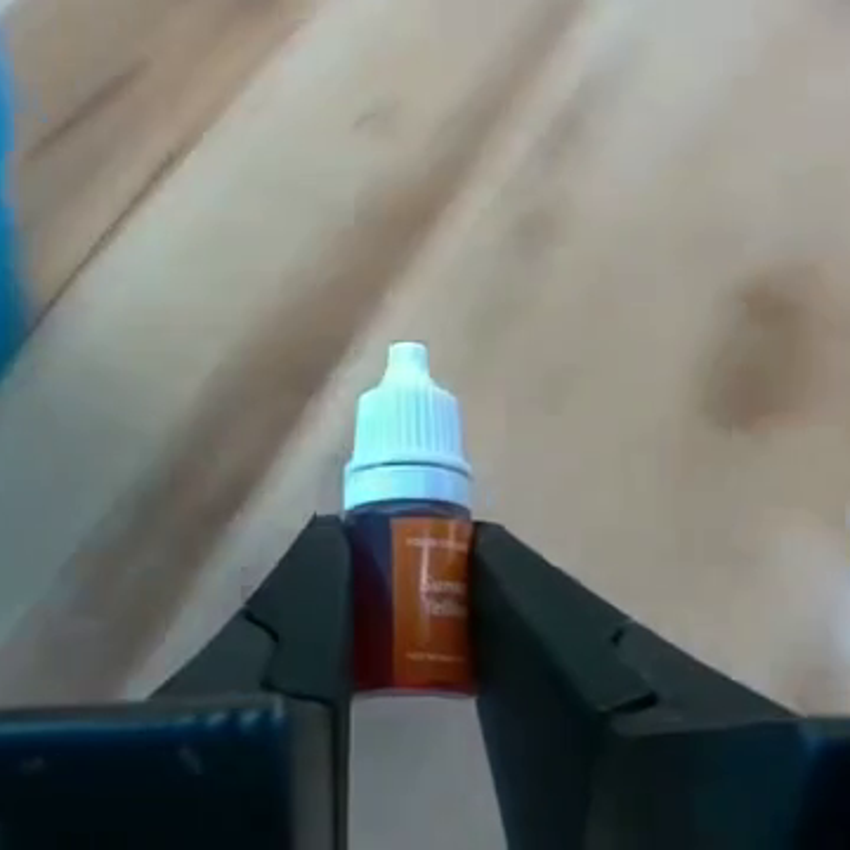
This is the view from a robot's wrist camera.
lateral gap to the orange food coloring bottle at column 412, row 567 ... 4 millimetres left
